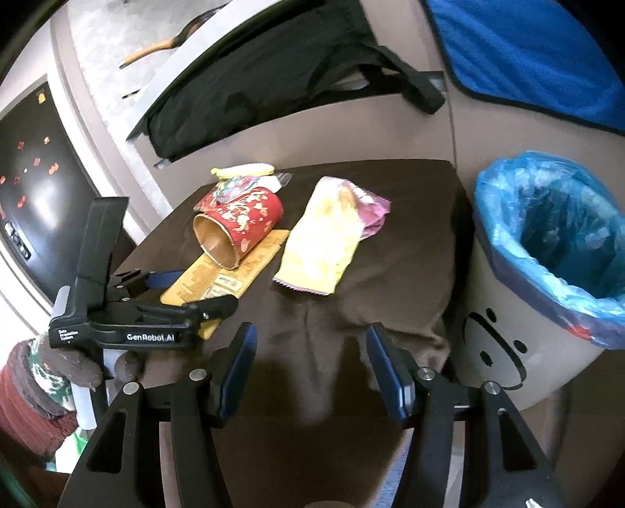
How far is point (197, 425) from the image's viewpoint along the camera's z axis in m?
0.049

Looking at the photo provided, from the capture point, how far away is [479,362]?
217mm

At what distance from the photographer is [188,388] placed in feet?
0.206

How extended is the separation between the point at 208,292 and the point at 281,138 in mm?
308

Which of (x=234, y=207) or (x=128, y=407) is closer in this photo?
(x=128, y=407)

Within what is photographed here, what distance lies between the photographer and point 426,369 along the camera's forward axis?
0.244 feet

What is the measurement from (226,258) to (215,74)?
0.357m

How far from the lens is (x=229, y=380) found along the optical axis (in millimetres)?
71

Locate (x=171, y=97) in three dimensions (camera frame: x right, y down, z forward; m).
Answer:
(-0.329, -0.393, 0.392)

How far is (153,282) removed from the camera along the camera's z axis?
21.6 centimetres

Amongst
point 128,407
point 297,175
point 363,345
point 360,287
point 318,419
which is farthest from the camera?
point 297,175

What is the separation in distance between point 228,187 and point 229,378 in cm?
32.1

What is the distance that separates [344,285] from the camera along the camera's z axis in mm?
186

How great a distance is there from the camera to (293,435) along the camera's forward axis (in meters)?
0.116

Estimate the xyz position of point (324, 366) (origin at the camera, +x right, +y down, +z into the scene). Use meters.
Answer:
(0.008, 0.065, 0.144)

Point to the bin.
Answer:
(547,273)

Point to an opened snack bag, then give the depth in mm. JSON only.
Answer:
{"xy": [324, 242], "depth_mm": 185}

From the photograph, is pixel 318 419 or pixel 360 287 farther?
pixel 360 287

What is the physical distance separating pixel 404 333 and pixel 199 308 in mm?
149

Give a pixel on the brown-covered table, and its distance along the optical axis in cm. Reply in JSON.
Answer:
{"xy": [390, 273], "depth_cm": 17.9}
